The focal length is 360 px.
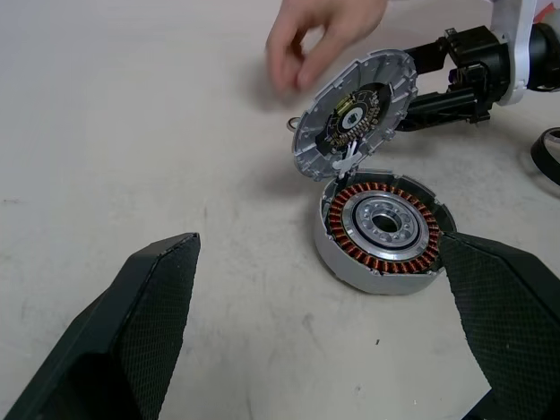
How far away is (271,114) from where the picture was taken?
33.3 cm

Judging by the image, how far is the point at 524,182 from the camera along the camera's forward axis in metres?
0.310

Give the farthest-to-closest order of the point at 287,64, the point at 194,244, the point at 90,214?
1. the point at 287,64
2. the point at 90,214
3. the point at 194,244

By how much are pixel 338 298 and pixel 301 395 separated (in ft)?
0.201

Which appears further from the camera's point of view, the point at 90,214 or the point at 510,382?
the point at 90,214

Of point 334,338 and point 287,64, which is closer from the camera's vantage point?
point 334,338

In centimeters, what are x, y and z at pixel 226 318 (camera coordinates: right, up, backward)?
(-3.1, -6.3, -20.4)

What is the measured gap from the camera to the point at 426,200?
0.246m

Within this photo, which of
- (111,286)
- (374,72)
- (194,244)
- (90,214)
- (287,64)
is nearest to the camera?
(111,286)

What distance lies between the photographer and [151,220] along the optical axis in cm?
24.2

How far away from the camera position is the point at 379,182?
0.255 m

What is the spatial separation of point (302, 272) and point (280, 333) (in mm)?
43

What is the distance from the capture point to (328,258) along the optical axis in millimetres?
220

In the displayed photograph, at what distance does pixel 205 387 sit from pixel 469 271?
14.6cm

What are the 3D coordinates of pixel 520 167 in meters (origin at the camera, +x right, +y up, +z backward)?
(0.220, 0.039, -0.322)

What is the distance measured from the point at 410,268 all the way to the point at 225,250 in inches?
4.58

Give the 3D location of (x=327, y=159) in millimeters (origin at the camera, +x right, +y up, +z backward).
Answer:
(29, 31, -218)

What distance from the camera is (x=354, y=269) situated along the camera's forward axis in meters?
0.209

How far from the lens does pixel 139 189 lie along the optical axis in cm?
25.8

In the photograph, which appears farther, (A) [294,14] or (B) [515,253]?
(A) [294,14]

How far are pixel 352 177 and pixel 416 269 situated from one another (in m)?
0.074

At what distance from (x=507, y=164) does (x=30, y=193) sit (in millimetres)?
394

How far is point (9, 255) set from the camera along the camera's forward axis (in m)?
0.214
